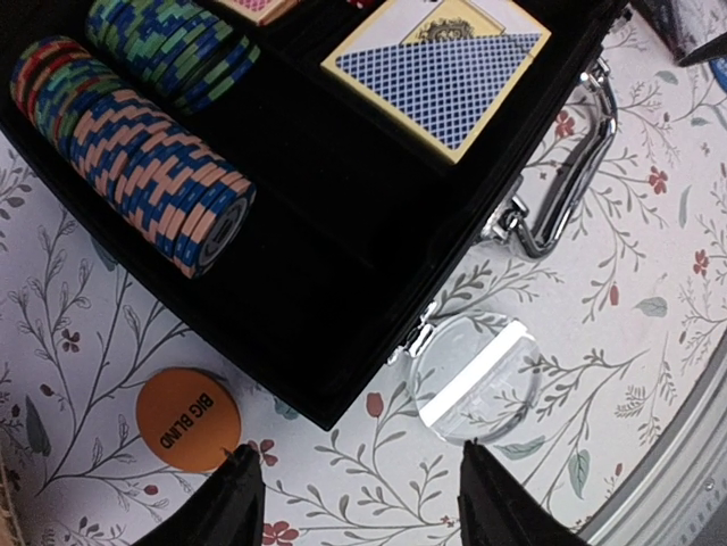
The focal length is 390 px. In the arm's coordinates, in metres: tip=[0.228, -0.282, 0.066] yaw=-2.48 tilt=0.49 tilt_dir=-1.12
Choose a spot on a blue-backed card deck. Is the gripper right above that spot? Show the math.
Blue-backed card deck: at (437, 71)
Going straight down, the gripper lands at: (344, 397)
Gap right in the image ≈ 0.034 m
Gap up in the image ≈ 0.130 m
Image right, in the arm's axes = (cos(yaw), sin(yaw)) = (cos(-2.48), sin(-2.48)) = (-0.789, -0.614)
Image up, in the arm's axes = (-sin(yaw), cos(yaw)) = (0.614, -0.789)
Move = gap right × image right + gap up × image up = 0.034 × (-0.789, -0.614) + 0.130 × (0.614, -0.789) = (0.053, -0.123) m
Goal = tip + move = (0.228, -0.282) + (0.053, -0.123) = (0.281, -0.405) m
Distance to move = √(0.053² + (-0.123)²) = 0.134 m
Lined up (within 0.02 m)? 0.134 ≥ 0.02, so no
